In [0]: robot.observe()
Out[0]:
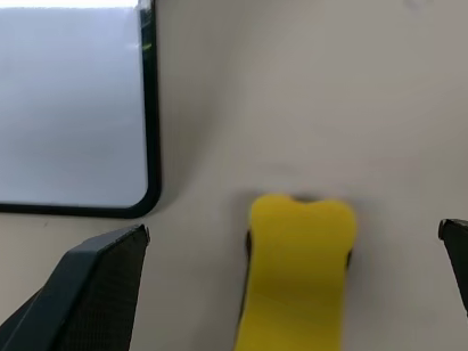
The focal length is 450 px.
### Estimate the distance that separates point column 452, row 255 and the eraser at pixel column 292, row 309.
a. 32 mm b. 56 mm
b

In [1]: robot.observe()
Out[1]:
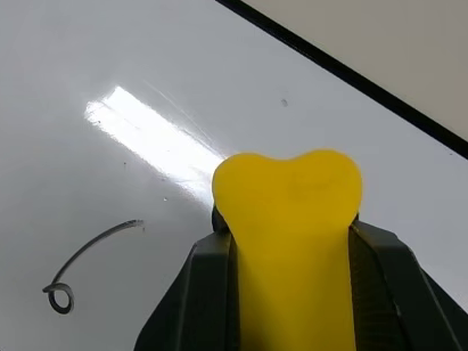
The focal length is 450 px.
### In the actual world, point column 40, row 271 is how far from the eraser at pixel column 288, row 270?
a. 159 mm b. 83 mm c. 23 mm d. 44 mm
b

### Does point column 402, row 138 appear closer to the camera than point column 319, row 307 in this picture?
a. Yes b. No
b

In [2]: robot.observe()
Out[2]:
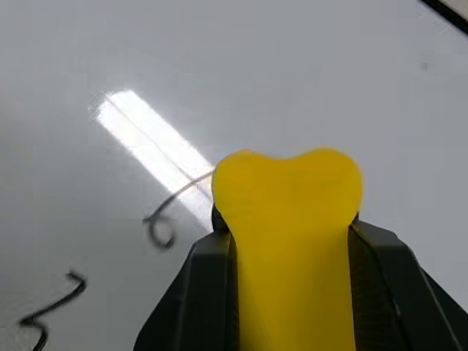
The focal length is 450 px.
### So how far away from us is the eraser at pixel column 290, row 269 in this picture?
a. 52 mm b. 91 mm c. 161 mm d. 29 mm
b

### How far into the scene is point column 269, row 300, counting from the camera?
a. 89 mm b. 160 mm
a

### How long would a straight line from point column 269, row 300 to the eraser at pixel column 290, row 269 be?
8 mm

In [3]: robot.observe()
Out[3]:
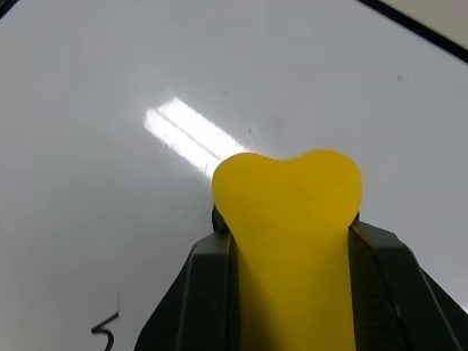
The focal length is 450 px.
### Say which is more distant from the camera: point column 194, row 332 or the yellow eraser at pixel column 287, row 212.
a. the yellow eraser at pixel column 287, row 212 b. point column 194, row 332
a

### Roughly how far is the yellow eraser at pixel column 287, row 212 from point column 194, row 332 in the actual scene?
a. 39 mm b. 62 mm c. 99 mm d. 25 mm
a

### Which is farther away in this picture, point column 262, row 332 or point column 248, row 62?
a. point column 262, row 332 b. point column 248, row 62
b

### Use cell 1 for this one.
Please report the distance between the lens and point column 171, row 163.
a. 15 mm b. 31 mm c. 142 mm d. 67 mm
c

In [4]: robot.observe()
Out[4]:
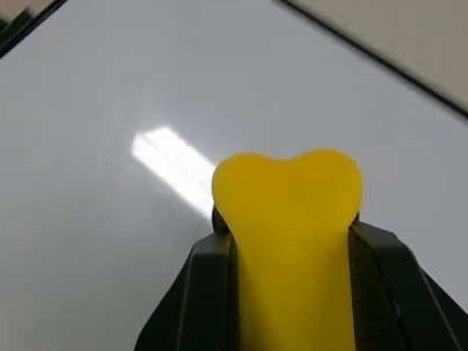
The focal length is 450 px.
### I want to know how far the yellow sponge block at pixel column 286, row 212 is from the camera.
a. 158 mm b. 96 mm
b

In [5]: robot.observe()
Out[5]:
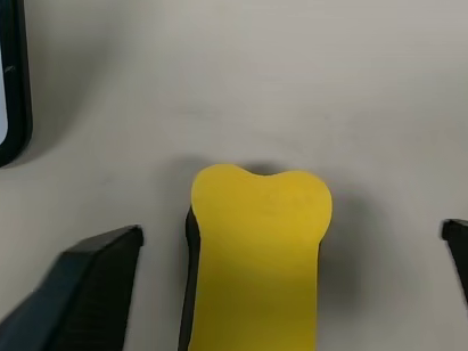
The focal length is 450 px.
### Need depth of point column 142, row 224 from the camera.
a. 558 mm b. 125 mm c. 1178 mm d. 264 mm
b

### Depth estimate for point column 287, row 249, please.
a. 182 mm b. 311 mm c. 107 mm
c

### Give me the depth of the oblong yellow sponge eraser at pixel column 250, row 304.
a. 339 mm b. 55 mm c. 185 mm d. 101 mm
d

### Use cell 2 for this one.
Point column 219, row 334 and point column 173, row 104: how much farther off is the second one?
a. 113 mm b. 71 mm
b

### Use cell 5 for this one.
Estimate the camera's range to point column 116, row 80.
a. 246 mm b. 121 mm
b

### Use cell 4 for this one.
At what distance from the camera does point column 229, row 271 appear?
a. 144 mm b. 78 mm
b

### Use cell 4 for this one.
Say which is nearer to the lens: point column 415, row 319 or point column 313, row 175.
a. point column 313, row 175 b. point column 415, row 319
b

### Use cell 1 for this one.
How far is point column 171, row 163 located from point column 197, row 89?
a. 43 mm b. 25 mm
b

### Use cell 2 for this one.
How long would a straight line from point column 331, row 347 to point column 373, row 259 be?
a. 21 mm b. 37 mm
a

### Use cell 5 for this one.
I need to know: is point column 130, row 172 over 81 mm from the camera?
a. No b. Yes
b

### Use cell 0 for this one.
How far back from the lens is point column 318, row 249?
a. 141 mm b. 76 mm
a

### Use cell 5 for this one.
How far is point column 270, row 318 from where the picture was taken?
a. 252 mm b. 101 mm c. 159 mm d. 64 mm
b

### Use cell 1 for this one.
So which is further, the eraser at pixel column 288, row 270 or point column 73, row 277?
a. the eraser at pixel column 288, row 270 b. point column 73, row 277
b

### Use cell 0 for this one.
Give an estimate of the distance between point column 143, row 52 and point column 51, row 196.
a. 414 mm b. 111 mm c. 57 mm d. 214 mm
c

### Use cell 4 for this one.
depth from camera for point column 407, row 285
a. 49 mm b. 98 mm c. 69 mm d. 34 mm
c

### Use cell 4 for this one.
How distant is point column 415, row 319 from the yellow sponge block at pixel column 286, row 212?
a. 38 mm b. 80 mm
a

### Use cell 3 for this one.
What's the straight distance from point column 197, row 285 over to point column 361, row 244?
34 mm

